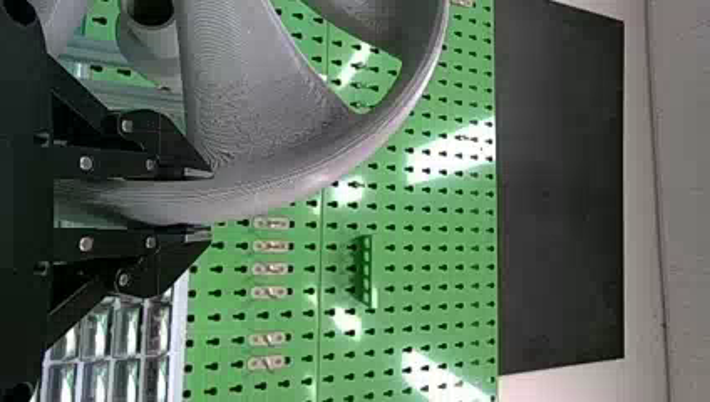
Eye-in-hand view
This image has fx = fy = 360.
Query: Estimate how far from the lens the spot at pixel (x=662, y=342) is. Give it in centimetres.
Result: 133.7 cm.
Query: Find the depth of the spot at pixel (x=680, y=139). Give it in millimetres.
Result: 1353 mm.
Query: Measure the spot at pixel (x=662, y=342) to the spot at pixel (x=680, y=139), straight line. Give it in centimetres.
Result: 76.6 cm.
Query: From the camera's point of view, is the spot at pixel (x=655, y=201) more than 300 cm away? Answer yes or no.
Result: No.
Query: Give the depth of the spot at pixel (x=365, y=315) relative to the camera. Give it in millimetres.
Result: 862 mm.
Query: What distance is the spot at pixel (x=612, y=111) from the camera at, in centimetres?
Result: 130.5 cm.
